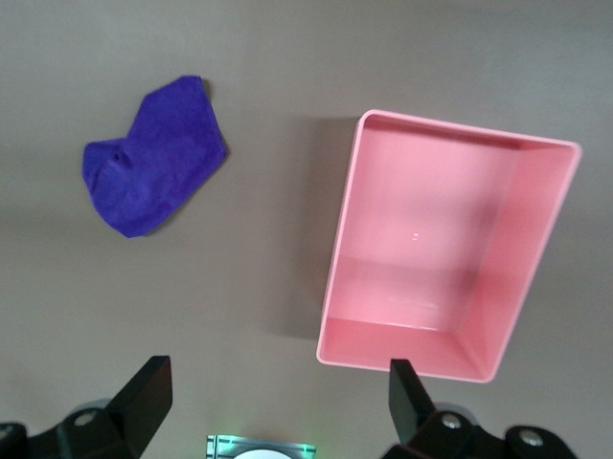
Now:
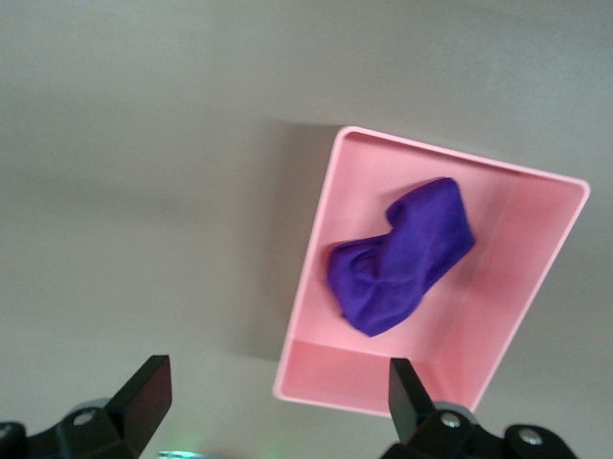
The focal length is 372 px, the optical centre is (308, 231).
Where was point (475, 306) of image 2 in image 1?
[491, 272]
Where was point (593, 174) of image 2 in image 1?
[585, 142]
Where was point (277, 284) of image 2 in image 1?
[310, 264]
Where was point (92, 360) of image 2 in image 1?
[144, 349]
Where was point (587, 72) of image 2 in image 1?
[569, 55]
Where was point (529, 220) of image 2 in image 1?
[532, 186]
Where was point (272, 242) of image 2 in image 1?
[304, 225]
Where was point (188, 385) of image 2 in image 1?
[231, 369]
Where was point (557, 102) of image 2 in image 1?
[546, 83]
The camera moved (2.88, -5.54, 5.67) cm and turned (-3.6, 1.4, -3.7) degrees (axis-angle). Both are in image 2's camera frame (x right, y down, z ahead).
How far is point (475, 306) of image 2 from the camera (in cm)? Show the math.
Same point in image 1: (491, 272)
Lens distortion: small
With the camera's turn undone = (491, 272) rotated by (3.6, -1.4, 3.7) degrees = (477, 259)
Parallax in y = 259 - 306 = -47 px
Pixels from centre = 259 - 231 = 28 px
Depth = (focal length * move down - pixels from centre * move ahead) / parallax = (372 * (-5.54) - 28 * 5.67) / (-47) = (-2060.88 - 158.76) / (-47) = -2219.64 / (-47) = 47.2 cm
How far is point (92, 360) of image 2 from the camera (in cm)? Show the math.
Same point in image 1: (144, 349)
Lens distortion: small
With the camera's turn undone = (144, 349) rotated by (3.6, -1.4, 3.7) degrees = (129, 314)
Parallax in y = 314 - 360 = -46 px
Pixels from centre = 314 - 231 = 83 px
Depth = (focal length * move down - pixels from centre * move ahead) / parallax = (372 * (-5.54) - 83 * 5.67) / (-46) = (-2060.88 - 470.61) / (-46) = -2531.49 / (-46) = 55.0 cm
